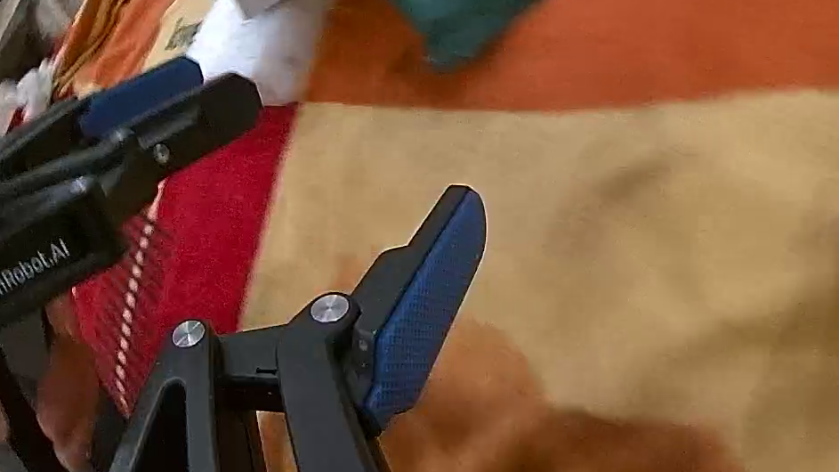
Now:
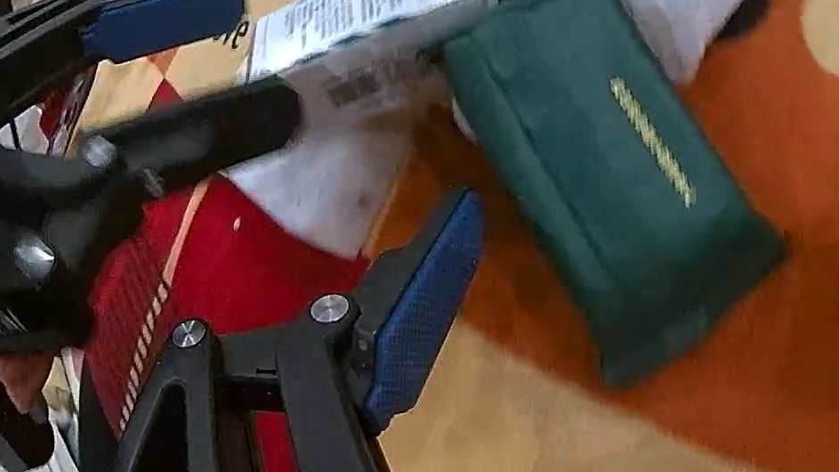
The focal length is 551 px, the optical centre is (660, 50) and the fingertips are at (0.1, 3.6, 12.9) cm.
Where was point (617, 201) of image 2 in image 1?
out of view
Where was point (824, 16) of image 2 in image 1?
out of view
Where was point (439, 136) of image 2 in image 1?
[345, 14]
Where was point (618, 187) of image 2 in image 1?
out of view
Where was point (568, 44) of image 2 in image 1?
out of view
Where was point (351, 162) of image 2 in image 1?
[283, 33]
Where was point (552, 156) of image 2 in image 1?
out of view
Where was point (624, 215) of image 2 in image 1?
out of view
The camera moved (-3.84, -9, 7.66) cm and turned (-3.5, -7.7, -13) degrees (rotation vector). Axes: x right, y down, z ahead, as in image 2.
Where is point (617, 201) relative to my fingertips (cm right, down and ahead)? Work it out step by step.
In image 1: out of view, so can't triangulate
Estimated depth ~ 11.1 cm
Right of the camera = (x - centre x) * depth / focal length = (617 - 660) * 11.1 / 551 = -0.9 cm
Down from the camera = (y - centre y) * depth / focal length = (201 - 50) * 11.1 / 551 = 3.0 cm
Offset = (right, down, depth) - fingertips = (-0.9, 3.0, 11.1) - (0.1, 3.6, 12.9) = (-1.0, -0.6, -1.8) cm
Would closing now pinch that exact spot? yes
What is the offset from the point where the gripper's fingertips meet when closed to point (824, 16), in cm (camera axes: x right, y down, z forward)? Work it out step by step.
In image 1: out of view, so can't triangulate
Estimated depth ~ 15.6 cm
Right of the camera ~ 4.8 cm
Down from the camera ~ -1.0 cm
Offset = (right, down, depth) - fingertips = (4.8, -1.0, 15.6) - (0.1, 3.6, 12.9) = (4.7, -4.6, 2.7) cm
Would closing now pinch that exact spot? no
